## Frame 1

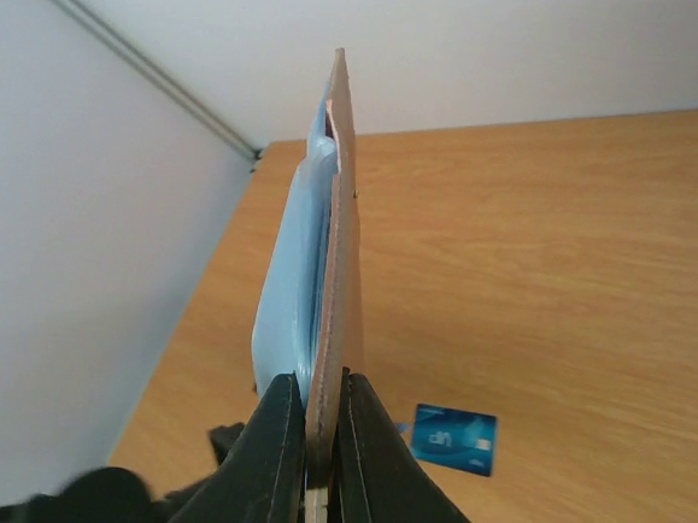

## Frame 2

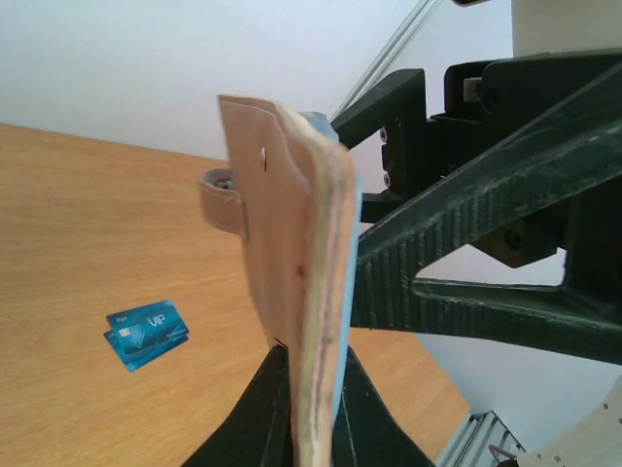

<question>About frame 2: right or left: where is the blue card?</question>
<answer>Left.</answer>
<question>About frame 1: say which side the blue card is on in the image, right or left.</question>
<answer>Right.</answer>
